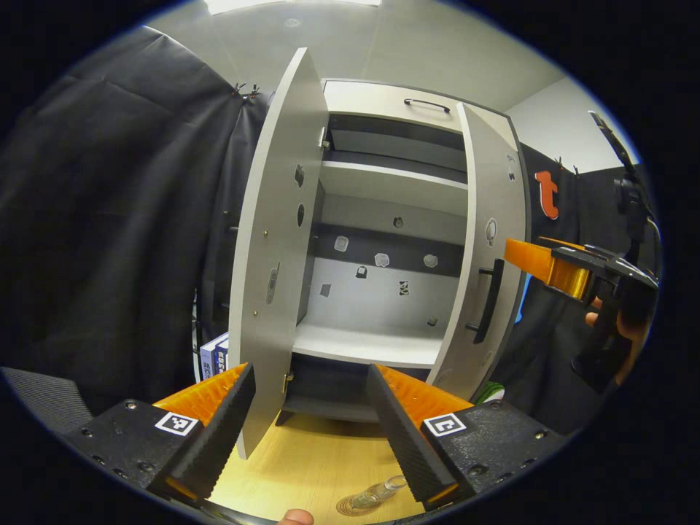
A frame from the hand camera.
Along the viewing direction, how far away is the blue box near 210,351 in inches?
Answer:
It's about 17.7 in away.
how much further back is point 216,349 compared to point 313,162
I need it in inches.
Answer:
3.4 in farther.
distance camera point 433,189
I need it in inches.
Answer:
Roughly 19.9 in from the viewpoint.
